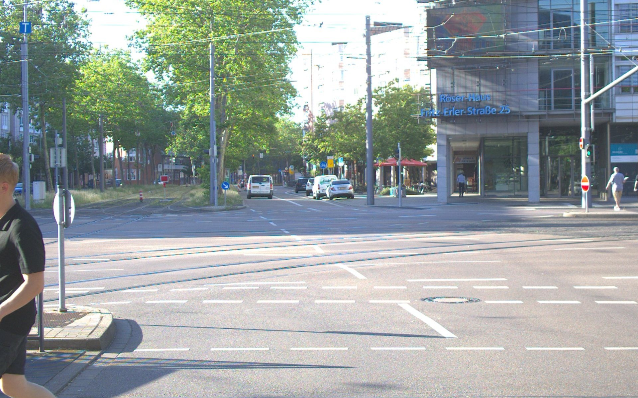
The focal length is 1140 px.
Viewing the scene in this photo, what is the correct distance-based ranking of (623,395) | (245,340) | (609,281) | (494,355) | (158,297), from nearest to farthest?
(623,395)
(494,355)
(245,340)
(158,297)
(609,281)

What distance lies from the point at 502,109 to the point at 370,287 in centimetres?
4708

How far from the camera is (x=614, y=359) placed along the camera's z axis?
32.3ft

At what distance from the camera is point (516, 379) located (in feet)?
28.8

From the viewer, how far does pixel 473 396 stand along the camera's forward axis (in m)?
8.14

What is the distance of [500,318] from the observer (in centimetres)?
1268

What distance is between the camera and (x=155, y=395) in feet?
26.8

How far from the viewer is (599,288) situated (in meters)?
15.9

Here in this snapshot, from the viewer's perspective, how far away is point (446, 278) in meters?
17.5

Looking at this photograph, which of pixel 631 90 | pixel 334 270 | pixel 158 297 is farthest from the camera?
pixel 631 90

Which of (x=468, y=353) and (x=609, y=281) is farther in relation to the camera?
(x=609, y=281)

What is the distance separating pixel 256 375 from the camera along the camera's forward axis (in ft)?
29.2

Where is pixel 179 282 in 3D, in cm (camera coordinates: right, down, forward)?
(-212, 135, 1759)

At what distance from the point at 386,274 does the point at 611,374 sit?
30.4ft

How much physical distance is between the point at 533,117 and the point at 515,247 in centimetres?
3892

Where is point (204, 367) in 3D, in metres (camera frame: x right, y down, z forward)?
(-0.93, 1.42, 9.43)

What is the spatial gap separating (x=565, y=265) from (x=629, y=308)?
19.6 ft

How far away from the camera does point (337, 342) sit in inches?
428

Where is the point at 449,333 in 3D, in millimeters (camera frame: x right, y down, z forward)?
(1329, 1383, 11433)

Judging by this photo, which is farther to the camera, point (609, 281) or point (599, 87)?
point (599, 87)

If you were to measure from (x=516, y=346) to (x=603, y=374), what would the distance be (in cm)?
151

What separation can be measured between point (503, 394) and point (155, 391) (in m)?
2.53

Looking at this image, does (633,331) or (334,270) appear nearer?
(633,331)
